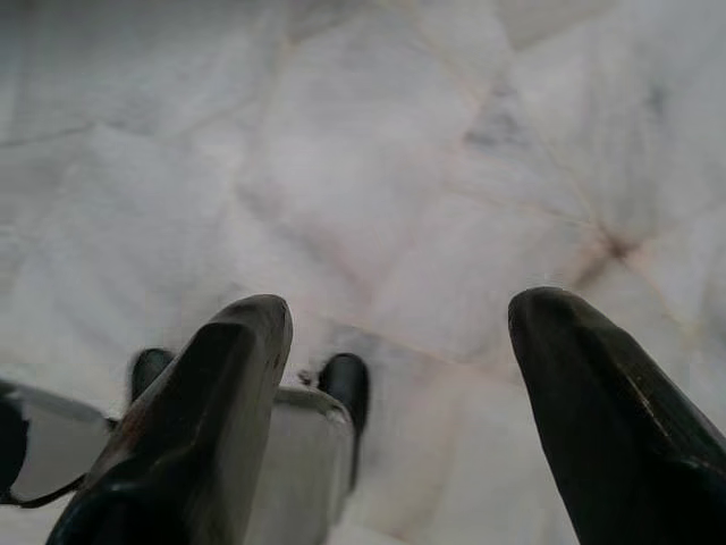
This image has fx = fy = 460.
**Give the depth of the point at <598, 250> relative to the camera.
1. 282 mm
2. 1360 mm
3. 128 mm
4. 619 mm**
4. 619 mm

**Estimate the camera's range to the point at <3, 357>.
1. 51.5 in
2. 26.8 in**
2. 26.8 in

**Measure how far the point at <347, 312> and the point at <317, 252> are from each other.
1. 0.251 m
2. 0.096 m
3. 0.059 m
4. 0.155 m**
2. 0.096 m

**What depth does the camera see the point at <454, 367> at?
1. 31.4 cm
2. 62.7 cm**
2. 62.7 cm

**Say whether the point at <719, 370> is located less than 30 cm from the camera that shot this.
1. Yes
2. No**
2. No

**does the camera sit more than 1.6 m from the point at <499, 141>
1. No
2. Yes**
1. No

